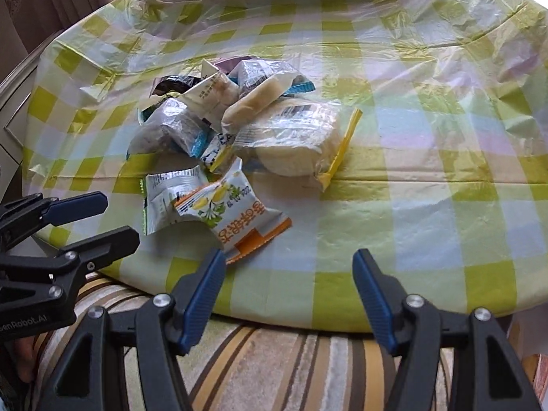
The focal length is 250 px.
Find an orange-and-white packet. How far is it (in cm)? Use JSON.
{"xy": [229, 206], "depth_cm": 15.9}
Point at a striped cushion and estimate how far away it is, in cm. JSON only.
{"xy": [273, 394], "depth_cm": 9.4}
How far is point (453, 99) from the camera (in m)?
0.23
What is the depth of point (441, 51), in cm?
27.9
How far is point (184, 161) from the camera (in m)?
0.23
